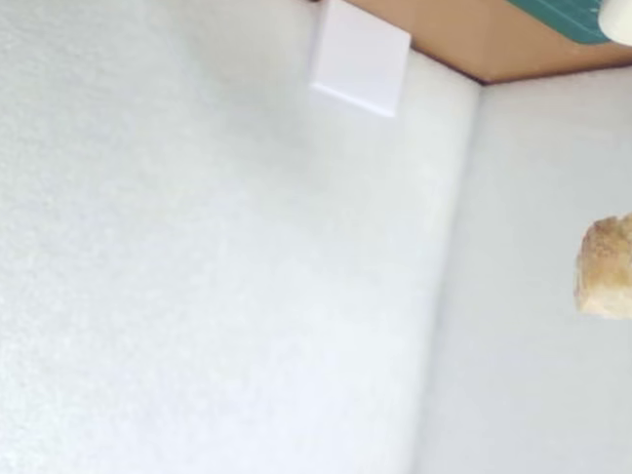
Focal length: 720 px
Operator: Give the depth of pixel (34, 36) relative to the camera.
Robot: 48.4 cm
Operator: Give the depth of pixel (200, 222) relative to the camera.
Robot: 53.3 cm
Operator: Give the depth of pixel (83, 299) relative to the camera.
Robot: 49.6 cm
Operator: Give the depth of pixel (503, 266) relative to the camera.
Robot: 57.4 cm
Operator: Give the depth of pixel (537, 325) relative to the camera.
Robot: 53.5 cm
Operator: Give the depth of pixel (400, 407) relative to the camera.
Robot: 61.3 cm
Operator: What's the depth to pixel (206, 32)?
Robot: 53.3 cm
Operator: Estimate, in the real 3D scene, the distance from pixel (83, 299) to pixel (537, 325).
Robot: 32.4 cm
